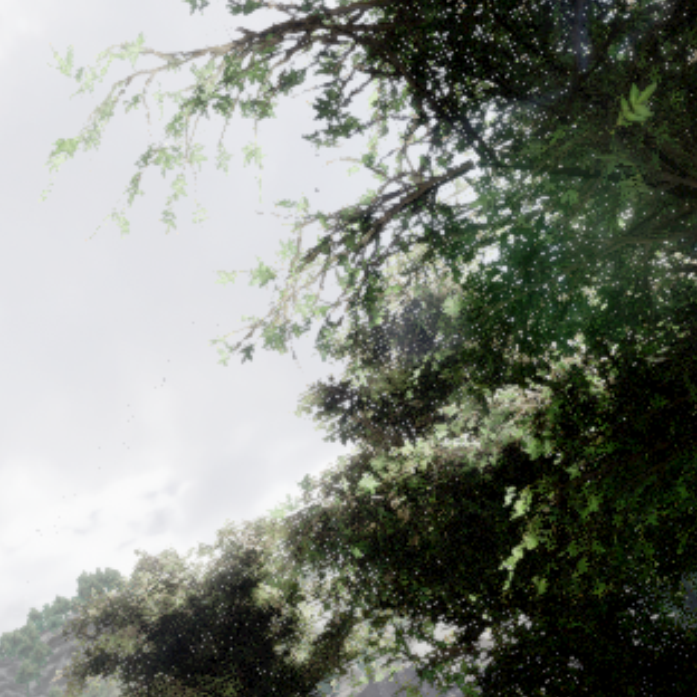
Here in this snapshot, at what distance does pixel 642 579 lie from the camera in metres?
5.28

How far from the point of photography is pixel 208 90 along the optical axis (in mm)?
2181

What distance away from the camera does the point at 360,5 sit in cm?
207

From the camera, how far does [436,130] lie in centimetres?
237

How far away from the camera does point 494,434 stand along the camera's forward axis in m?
5.18

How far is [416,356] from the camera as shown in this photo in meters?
14.4

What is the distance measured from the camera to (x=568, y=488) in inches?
98.2

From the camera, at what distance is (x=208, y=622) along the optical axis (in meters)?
21.3
